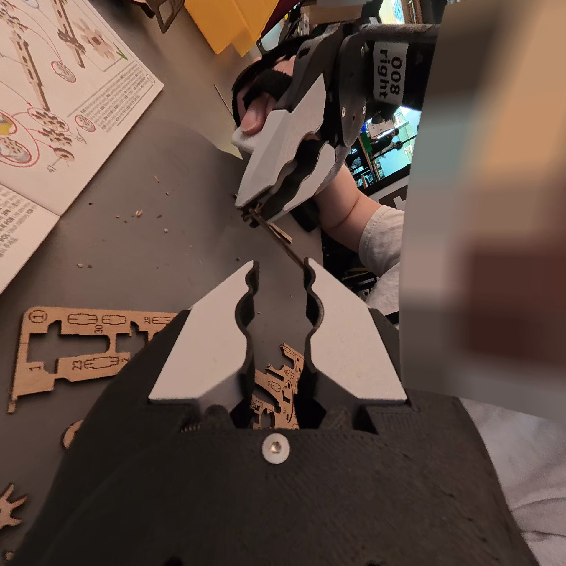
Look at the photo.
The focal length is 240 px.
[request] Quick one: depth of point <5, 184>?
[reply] Approx. 9.2 cm
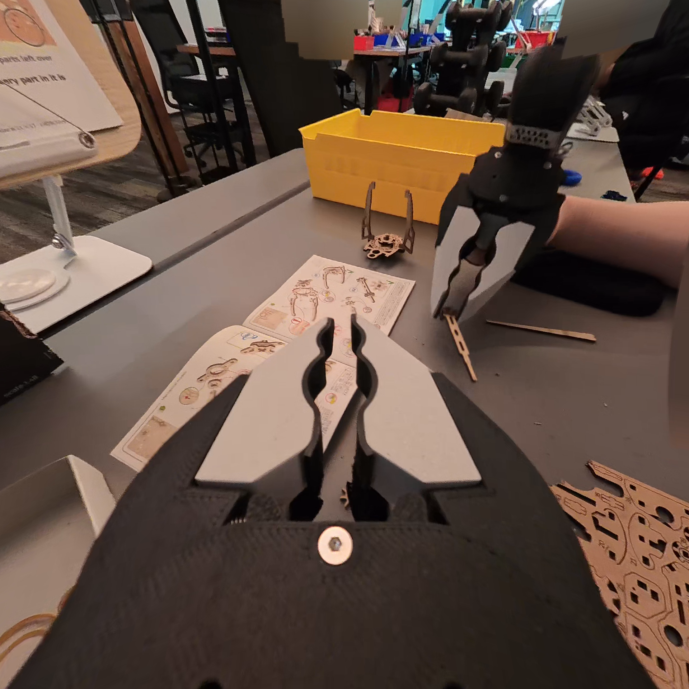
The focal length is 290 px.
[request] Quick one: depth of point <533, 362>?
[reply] Approx. 27.1 cm
